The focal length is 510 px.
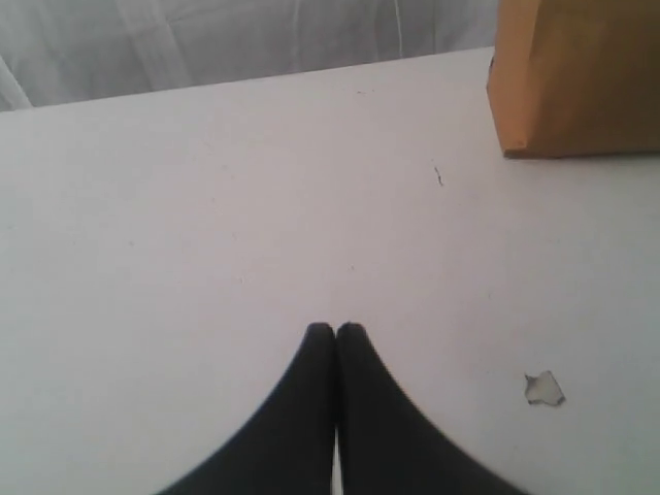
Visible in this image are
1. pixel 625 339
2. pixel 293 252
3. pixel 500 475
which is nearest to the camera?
pixel 500 475

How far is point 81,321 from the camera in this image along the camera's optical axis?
37.7 centimetres

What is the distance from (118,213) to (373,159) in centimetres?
24.7

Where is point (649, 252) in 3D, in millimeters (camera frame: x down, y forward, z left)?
(19, 358, -224)

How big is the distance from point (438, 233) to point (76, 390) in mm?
277

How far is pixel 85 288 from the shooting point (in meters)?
0.405

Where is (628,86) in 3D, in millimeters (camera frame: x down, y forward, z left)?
(-103, 380, -222)

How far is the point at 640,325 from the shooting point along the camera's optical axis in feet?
1.029

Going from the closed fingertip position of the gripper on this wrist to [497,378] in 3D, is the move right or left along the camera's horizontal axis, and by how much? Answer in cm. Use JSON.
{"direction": "right", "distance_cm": 9.7}

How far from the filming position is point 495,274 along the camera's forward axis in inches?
14.13

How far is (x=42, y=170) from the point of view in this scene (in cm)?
55.9

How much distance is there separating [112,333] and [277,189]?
0.189 metres

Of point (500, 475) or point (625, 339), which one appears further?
point (625, 339)

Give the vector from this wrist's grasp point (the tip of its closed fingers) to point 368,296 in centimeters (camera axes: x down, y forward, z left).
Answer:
(1.9, 23.9, -2.7)

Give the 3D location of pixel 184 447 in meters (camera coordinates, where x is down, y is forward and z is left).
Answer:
(0.127, 0.292, 0.082)

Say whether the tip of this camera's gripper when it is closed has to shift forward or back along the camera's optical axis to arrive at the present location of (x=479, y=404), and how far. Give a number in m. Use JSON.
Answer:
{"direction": "forward", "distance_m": 0.168}

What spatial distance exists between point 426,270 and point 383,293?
3.8 centimetres

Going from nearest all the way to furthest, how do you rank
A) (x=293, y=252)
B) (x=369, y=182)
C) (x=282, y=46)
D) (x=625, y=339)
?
1. (x=625, y=339)
2. (x=293, y=252)
3. (x=369, y=182)
4. (x=282, y=46)

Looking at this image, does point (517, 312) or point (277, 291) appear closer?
point (517, 312)

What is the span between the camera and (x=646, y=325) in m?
0.313

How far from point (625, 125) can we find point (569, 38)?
3.68 inches

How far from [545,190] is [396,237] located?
0.436ft

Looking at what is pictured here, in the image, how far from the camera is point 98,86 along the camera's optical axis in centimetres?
77.1

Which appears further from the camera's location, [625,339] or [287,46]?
[287,46]

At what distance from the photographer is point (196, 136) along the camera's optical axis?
0.576 metres

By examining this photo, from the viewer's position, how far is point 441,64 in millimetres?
630

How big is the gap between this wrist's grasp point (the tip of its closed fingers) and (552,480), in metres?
0.197
